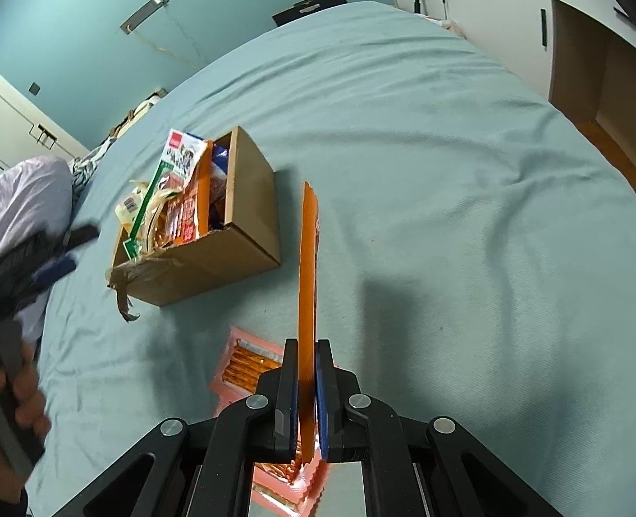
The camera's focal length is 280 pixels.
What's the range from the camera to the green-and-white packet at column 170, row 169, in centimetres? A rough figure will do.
24 centimetres
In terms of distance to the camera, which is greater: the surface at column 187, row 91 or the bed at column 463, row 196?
the surface at column 187, row 91
